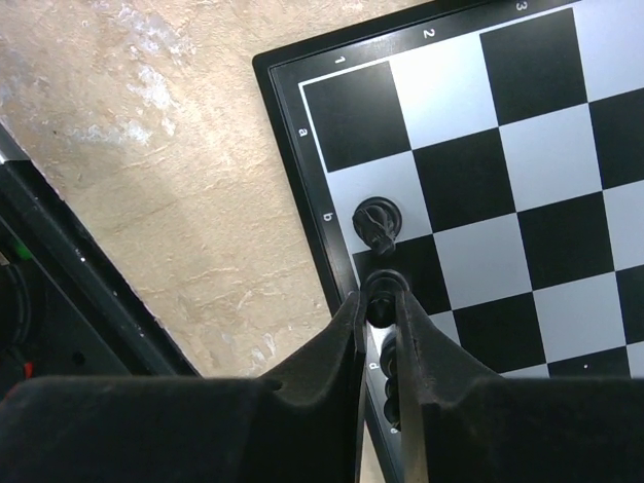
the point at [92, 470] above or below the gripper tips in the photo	below
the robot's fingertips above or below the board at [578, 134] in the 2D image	below
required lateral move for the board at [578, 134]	right
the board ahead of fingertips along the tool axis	4.9 cm
